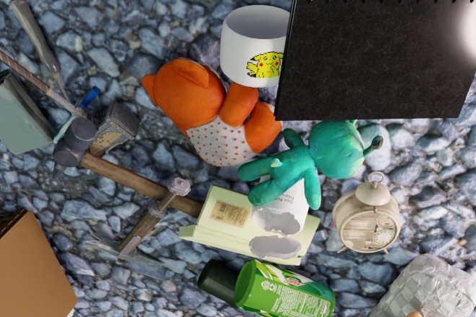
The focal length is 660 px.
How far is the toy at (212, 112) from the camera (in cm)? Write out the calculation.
Edge pixels: (170, 60), (253, 157)
Real span ≈ 17.2 cm
Span in the image = √((253 - 170)² + (157 - 60)²) = 128 px
Distance from the camera = focal length × real span / span in the image = 660 × 17.2 / 128 = 88.7 cm
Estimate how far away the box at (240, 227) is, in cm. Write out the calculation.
Edge pixels: (204, 201), (316, 229)
Real span ≈ 17.5 cm
Span in the image = √((316 - 204)² + (229 - 201)²) = 115 px
Distance from the camera = focal length × real span / span in the image = 660 × 17.5 / 115 = 100.4 cm
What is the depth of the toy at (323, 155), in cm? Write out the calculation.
Edge pixels: (253, 205), (354, 121)
Real span ≈ 17.2 cm
Span in the image = √((354 - 253)² + (205 - 121)²) = 131 px
Distance from the camera = focal length × real span / span in the image = 660 × 17.2 / 131 = 86.7 cm
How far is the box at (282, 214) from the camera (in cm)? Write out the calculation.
Edge pixels: (299, 180), (298, 258)
Real span ≈ 10.9 cm
Span in the image = √((299 - 298)² + (258 - 180)²) = 78 px
Distance from the camera = focal length × real span / span in the image = 660 × 10.9 / 78 = 92.2 cm
